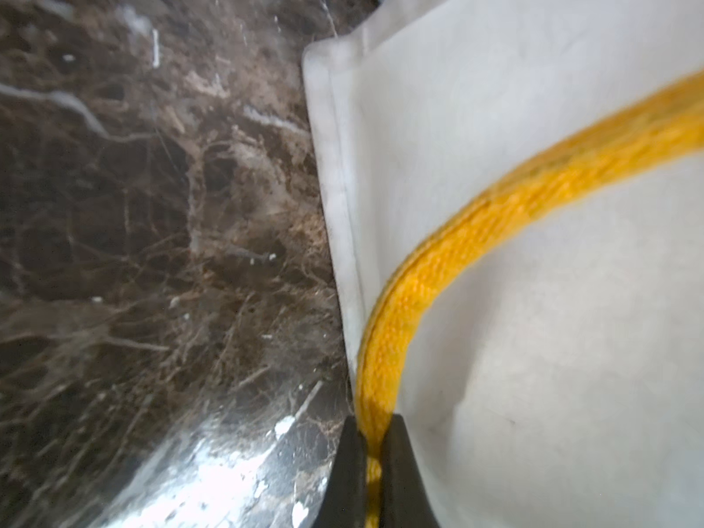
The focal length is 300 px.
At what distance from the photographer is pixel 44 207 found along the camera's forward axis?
0.09 m

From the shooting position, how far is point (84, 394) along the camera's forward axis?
9.4cm

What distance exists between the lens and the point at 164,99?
0.11 m

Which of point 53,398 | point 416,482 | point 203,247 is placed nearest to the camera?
point 416,482

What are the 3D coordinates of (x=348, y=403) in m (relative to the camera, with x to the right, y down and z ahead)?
(-0.001, 0.068, 0.155)

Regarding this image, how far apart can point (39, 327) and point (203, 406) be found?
0.05 m

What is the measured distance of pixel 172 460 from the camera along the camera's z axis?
106mm

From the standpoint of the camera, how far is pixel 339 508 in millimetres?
62

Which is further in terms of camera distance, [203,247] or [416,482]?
[203,247]

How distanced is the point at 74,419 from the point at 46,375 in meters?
0.01

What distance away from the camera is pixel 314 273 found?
0.480 feet

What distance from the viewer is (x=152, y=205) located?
107 mm

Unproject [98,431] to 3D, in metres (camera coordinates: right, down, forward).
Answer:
(-0.077, 0.048, 0.095)

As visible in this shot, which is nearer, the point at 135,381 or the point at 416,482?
the point at 416,482

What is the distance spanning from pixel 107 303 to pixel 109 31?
0.273 ft

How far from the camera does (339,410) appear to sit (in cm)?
15.1

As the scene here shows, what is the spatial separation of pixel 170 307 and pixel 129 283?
14 mm
